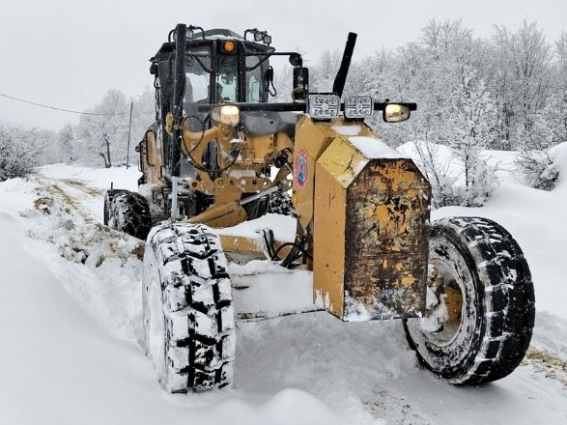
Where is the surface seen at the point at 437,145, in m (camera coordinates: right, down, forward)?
(4.00, -1.75, 14.58)

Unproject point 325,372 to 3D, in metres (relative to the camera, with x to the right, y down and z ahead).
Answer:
(0.29, 1.12, 3.87)

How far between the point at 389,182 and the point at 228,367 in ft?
4.57

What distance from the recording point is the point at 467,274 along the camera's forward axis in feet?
11.8

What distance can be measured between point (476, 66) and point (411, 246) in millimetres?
39603

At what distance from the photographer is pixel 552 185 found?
37.7 feet

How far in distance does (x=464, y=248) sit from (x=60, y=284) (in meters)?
3.48

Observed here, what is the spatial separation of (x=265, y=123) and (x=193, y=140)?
1.45 meters

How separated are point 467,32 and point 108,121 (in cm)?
4411

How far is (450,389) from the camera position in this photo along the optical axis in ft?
12.3

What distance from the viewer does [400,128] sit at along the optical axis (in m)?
32.3

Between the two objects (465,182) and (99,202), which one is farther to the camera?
(99,202)

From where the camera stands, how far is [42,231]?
687 centimetres

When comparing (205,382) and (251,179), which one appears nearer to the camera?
(205,382)

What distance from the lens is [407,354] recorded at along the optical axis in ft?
13.7

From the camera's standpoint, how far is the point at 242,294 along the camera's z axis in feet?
11.9

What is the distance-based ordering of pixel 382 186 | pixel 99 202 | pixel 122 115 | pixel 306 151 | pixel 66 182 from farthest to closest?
pixel 122 115
pixel 66 182
pixel 99 202
pixel 306 151
pixel 382 186

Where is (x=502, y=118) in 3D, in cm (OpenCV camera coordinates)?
(1431, -616, 3671)

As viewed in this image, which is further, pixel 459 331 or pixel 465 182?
pixel 465 182

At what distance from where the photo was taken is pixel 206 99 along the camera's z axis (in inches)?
267

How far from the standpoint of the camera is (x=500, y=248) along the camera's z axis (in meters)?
3.52

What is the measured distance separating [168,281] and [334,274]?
948mm

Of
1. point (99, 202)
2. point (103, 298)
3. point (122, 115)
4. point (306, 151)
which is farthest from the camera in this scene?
point (122, 115)
